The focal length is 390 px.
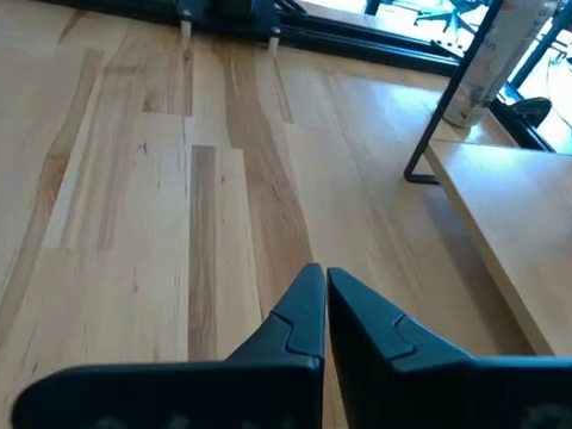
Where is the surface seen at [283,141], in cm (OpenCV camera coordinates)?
(-0.2, -7.0, 37.2)

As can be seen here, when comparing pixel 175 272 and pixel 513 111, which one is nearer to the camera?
pixel 175 272

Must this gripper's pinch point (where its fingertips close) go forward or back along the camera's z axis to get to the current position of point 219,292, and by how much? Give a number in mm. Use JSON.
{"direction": "forward", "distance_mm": 139}

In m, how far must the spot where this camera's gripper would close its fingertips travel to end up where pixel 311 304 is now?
0.032

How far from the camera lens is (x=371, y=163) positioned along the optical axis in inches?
15.00

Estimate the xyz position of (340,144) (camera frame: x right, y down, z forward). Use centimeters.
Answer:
(5.5, -7.1, 39.0)

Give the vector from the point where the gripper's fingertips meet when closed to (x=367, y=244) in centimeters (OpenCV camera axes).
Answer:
(5.1, 0.5, 19.7)

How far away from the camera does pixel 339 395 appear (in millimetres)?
222

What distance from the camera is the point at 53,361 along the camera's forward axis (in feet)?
0.652

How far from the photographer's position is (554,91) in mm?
3105

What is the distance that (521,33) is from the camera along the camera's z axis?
0.392 metres

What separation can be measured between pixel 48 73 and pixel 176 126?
129mm

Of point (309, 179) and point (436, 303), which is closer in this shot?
point (436, 303)

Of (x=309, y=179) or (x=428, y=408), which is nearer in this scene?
(x=428, y=408)

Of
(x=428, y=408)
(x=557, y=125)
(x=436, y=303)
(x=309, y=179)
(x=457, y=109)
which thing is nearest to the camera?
(x=428, y=408)

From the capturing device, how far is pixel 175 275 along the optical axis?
248mm

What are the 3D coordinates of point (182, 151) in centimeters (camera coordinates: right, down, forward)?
(-8.6, -5.3, 32.8)

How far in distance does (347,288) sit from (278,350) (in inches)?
1.20

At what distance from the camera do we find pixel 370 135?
416 mm

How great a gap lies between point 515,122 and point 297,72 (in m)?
0.297

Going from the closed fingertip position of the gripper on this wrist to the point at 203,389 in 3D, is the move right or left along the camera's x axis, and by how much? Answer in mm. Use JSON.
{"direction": "left", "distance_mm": 21}

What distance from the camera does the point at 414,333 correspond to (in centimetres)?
6.6

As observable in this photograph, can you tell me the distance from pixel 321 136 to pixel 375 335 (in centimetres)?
34.3

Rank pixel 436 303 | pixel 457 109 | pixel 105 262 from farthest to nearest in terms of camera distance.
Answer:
pixel 457 109, pixel 436 303, pixel 105 262

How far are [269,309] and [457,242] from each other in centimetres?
18.5

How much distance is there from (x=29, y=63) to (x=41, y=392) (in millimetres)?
416

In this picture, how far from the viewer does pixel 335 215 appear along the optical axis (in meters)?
0.320
